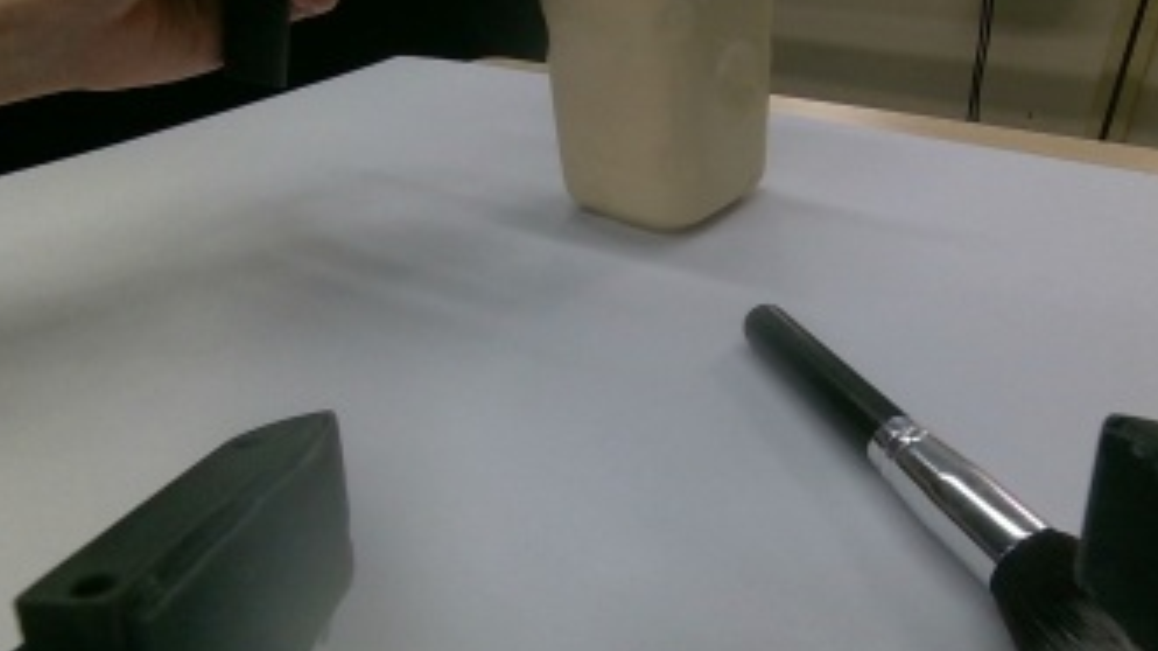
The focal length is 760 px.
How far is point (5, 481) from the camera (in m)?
0.242
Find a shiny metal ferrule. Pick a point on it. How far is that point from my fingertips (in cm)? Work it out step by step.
Where the fingertips would meet: pixel (702, 431), depth ≈ 11.2 cm
Shiny metal ferrule: pixel (970, 512), depth ≈ 18.3 cm
Forward = object depth − fingertip depth = 18.3 − 11.2 = 7.1 cm
Right of the fingertips ≈ 7.0 cm
Down from the fingertips ≈ 2.4 cm
Distance = √(forward² + right² + down²) = √(7.1² + 7.0² + 2.4²) = 10.3 cm
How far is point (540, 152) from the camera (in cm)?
45.4
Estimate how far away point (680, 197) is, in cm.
33.7
